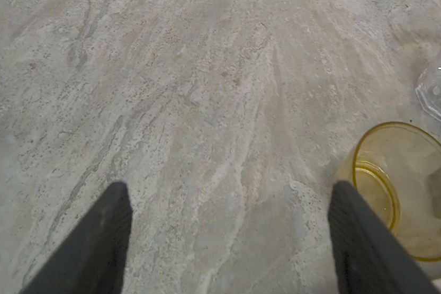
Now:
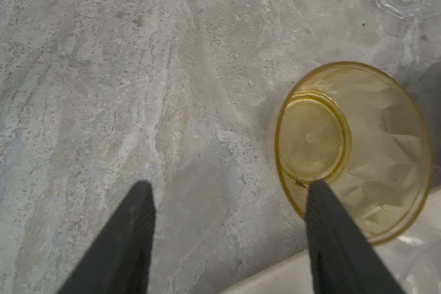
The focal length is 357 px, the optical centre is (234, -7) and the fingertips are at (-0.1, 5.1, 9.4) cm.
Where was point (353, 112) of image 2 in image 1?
[401, 188]
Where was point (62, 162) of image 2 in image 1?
[169, 175]
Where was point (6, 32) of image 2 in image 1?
[143, 70]
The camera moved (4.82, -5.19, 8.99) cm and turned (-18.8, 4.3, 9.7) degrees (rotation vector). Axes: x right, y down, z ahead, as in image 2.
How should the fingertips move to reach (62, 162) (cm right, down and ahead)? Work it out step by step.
In image 1: (169, 175)
Lens distortion: small
With the camera's turn undone = (169, 175) rotated by (18.8, -4.3, -9.7) degrees = (169, 56)
Disparity in x = 169 − 62 = 107 px
Pixels from centre = 169 − 234 = -65 px
Depth = (focal length × move right − pixels from centre × move ahead) ÷ disparity = (357 × 4.82 − (-65) × 8.99) ÷ 107 = (1720.74 − (-584.35)) ÷ 107 = 2305.09 ÷ 107 = 21.5 cm
Right of the camera ≈ -10.3 cm
Down from the camera ≈ 9.5 cm
Offset = (right, down, depth) − fingertips = (-10.3, 9.5, 21.5) − (-0.1, 5.1, 9.4) = (-10.2, 4.4, 12.1) cm
Between the fingers? no
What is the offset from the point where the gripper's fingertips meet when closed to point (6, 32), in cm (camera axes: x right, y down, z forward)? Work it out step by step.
In image 1: (143, 70)
Lens distortion: small
With the camera's turn undone = (143, 70) rotated by (18.8, -4.3, -9.7) degrees = (121, -31)
Disparity in x = 121 − 6 = 115 px
Pixels from centre = 121 − 234 = -113 px
Depth = (focal length × move right − pixels from centre × move ahead) ÷ disparity = (357 × 4.82 − (-113) × 8.99) ÷ 115 = (1720.74 − (-1015.87)) ÷ 115 = 2736.61 ÷ 115 = 23.8 cm
Right of the camera ≈ -15.2 cm
Down from the camera ≈ 2.4 cm
Offset = (right, down, depth) − fingertips = (-15.2, 2.4, 23.8) − (-0.1, 5.1, 9.4) = (-15.1, -2.7, 14.4) cm
Between the fingers? no
